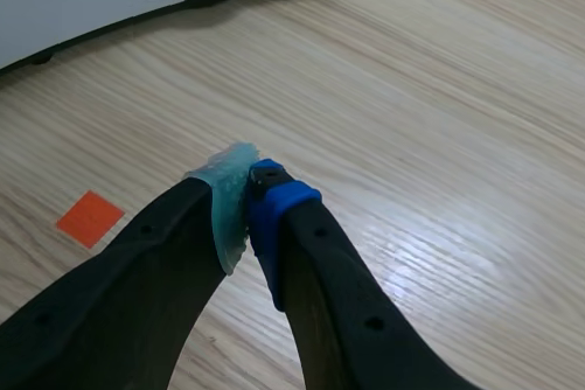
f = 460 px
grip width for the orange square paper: 0.020 metres
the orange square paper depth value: 0.187 metres
